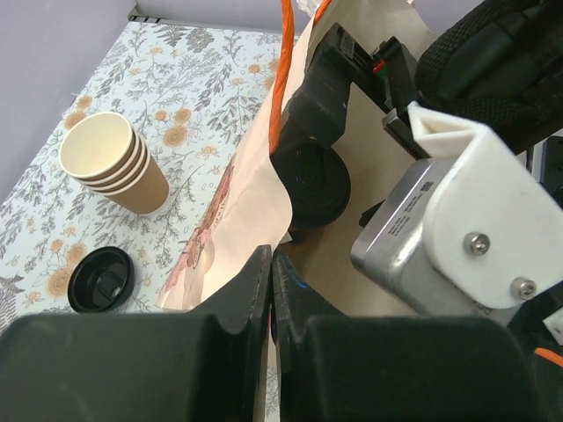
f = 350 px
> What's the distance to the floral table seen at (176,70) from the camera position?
Looks like 0.603 meters.
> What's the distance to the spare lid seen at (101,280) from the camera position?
Looks like 0.447 meters.
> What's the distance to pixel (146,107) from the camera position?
Looks like 0.576 meters.
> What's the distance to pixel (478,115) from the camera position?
Looks like 0.132 meters.
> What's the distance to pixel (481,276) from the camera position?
Looks like 0.083 meters.
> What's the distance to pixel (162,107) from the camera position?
Looks like 0.570 meters.
